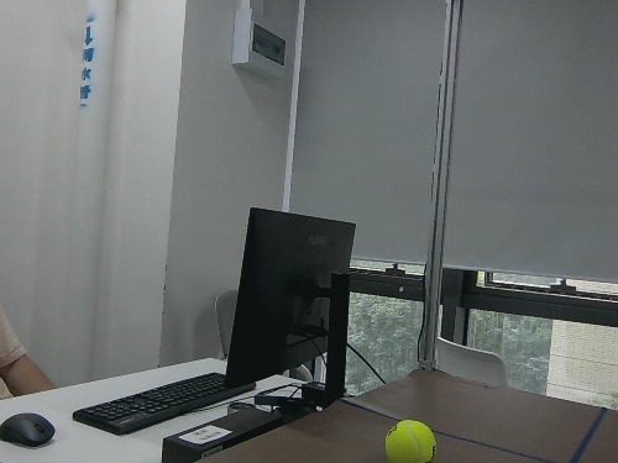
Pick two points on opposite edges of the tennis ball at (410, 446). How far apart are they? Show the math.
Real size ~ 6.6 cm
Edges: (386, 446), (435, 446)
Size in pixels = 435 - 386 = 49 px
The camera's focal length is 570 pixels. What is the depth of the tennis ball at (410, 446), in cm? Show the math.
Distance from the camera = focal length * real size / size in pixels = 570 * 6.6 / 49 = 76.8 cm
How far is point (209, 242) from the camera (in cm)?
239.7
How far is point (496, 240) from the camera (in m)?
2.41
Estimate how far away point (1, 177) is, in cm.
216.8
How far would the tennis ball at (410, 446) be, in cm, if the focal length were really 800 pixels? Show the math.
Distance from the camera = focal length * real size / size in pixels = 800 * 6.6 / 49 = 107.8 cm
